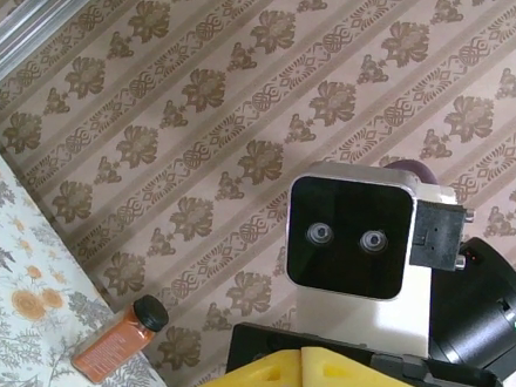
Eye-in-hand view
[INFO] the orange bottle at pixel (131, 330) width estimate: 4.4 centimeters
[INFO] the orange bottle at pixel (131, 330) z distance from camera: 49.3 centimeters
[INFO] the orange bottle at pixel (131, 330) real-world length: 11.2 centimeters
